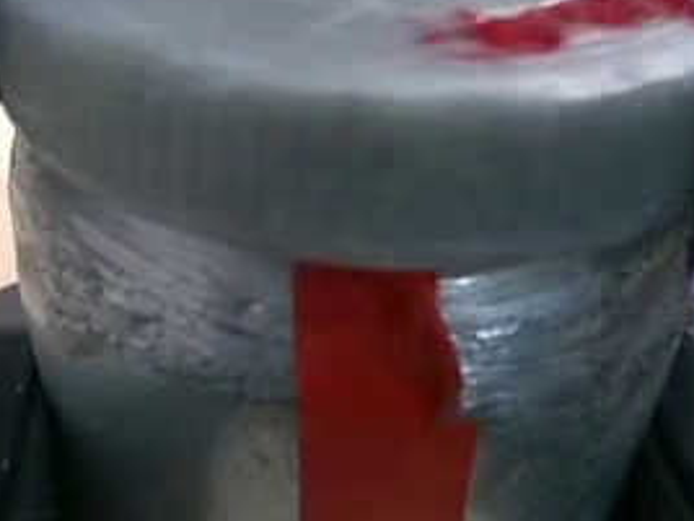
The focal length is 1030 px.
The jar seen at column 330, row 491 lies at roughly 0.061 m from the camera.
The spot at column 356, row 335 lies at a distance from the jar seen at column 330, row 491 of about 0.011 m.
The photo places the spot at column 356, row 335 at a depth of 0.056 m.
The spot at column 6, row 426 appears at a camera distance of 0.066 m.
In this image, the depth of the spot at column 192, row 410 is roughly 0.060 m.
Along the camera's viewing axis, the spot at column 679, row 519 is 0.066 m out.
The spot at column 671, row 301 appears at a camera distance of 0.065 m.
